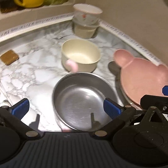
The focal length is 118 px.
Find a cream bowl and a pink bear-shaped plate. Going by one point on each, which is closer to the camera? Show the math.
Cream bowl: at (80, 57), depth ≈ 38.2 cm
Pink bear-shaped plate: at (145, 79), depth ≈ 31.2 cm
Depths: 31.2 < 38.2
Closer to the camera: pink bear-shaped plate
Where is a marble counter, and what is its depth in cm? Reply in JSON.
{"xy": [30, 74], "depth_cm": 31.3}
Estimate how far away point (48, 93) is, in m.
0.282
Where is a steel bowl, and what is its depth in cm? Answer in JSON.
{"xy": [80, 100], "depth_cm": 24.6}
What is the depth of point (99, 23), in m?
0.436
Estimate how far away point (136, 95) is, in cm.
28.1
